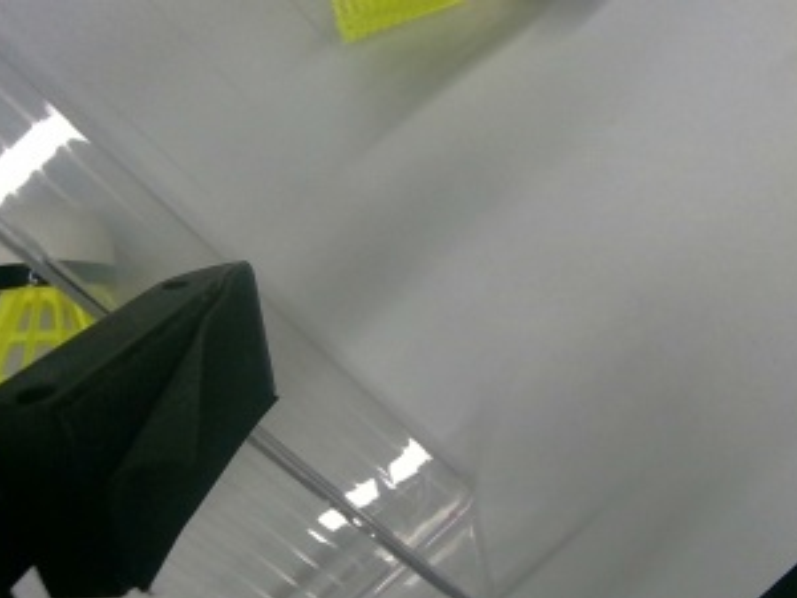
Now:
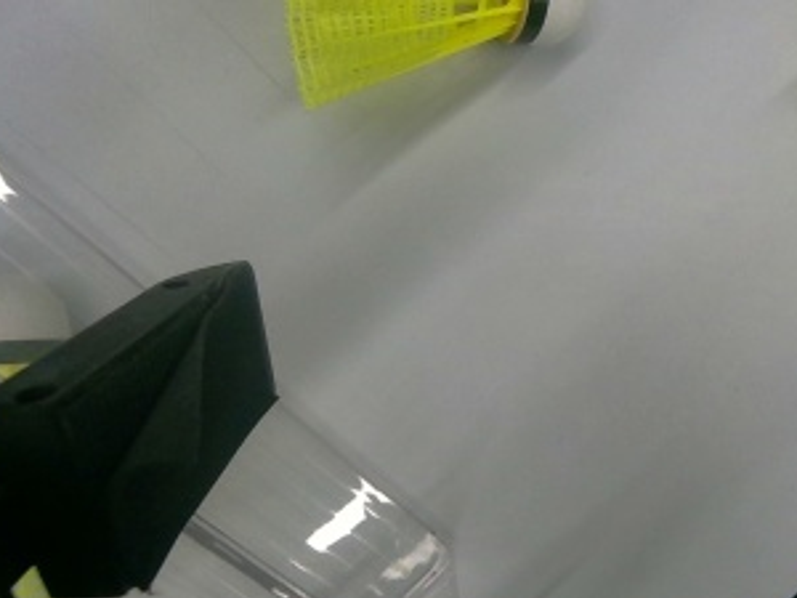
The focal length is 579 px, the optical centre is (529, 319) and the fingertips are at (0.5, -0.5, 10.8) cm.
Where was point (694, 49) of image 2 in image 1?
out of view
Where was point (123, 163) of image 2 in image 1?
[166, 99]
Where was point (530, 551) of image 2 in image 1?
[551, 495]
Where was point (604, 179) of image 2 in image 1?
[630, 129]
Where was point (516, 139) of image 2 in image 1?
[546, 85]
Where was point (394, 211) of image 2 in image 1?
[426, 157]
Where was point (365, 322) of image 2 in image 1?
[399, 272]
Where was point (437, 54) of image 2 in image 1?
out of view
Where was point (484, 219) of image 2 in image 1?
[513, 168]
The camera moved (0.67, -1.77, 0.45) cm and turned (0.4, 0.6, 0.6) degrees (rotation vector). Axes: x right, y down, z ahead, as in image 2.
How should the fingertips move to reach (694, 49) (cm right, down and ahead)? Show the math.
Match in image 1: out of view, so can't triangulate
Depth by eye ≈ 19.0 cm
Right of the camera = (x - centre x) × depth / focal length = (694 - 529) × 19.0 / 579 = 5.4 cm
Down from the camera = (y - centre y) × depth / focal length = (49 - 319) × 19.0 / 579 = -8.9 cm
Offset = (right, down, depth) - fingertips = (5.4, -8.9, 19.0) - (0.5, -0.5, 10.8) = (4.9, -8.4, 8.2) cm
Between the fingers? no
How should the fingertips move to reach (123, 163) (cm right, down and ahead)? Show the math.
Match in image 1: (166, 99)
Lens distortion: small
Corrected for the turn = (166, 99) rotated by (-0.4, -0.6, -0.6) degrees = (156, 106)
Disparity in y = 106 - 163 = -57 px
Pixels from centre = 106 - 319 = -213 px
Depth = (focal length × move down - pixels from centre × move ahead) / disparity = (579 × (-1.77) - (-213) × 0.45) / (-57) = (-1024.83 - (-95.85)) / (-57) = -928.98 / (-57) = 16.3 cm
Right of the camera = (x - centre x) × depth / focal length = (123 - 529) × 16.3 / 579 = -11.4 cm
Down from the camera = (y - centre y) × depth / focal length = (163 - 319) × 16.3 / 579 = -4.4 cm
Offset = (right, down, depth) - fingertips = (-11.4, -4.4, 16.3) - (0.5, -0.5, 10.8) = (-11.9, -3.9, 5.5) cm
Between the fingers? no
